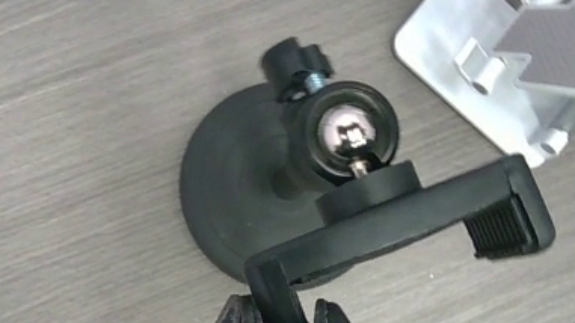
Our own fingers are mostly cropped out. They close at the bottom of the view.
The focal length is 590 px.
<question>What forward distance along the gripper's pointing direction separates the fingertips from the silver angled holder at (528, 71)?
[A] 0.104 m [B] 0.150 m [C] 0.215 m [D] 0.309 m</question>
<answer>[B]</answer>
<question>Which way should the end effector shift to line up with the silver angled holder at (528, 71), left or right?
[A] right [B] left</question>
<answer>[A]</answer>
